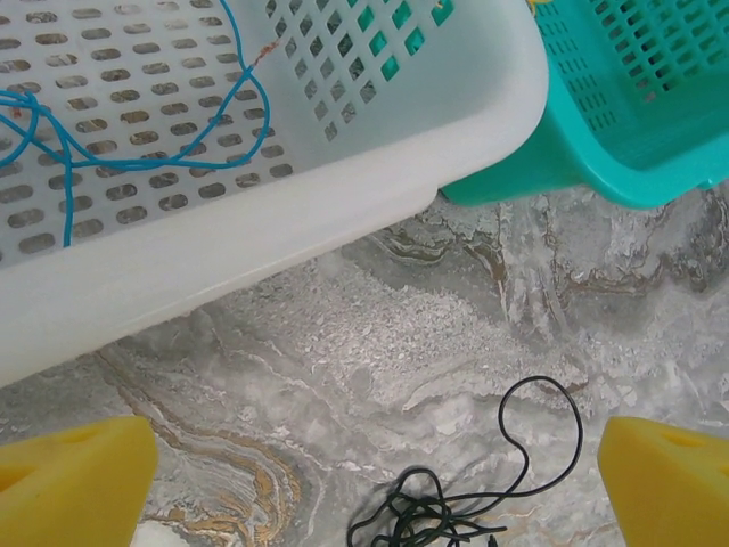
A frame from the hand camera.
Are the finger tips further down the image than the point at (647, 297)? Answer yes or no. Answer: yes
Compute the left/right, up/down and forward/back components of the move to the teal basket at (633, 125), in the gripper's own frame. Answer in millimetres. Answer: right 186 mm; up 30 mm; forward 268 mm
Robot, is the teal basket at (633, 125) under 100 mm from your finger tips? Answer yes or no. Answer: no
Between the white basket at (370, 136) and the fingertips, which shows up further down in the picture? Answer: the fingertips
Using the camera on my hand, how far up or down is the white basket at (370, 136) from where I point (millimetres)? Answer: up 45 mm
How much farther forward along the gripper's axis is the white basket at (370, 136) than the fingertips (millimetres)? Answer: around 112 mm
